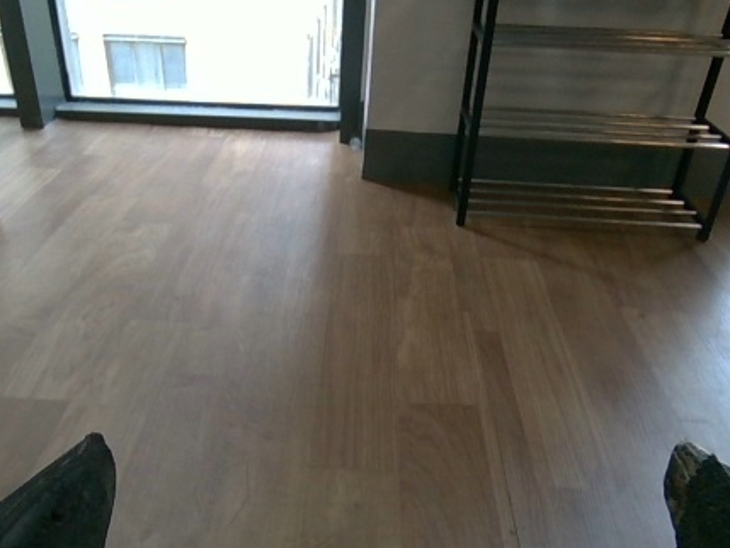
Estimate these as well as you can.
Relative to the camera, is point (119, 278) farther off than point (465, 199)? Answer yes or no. no
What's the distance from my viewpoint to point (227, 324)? approx. 996 millimeters
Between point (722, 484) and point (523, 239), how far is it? approx. 1235 millimeters
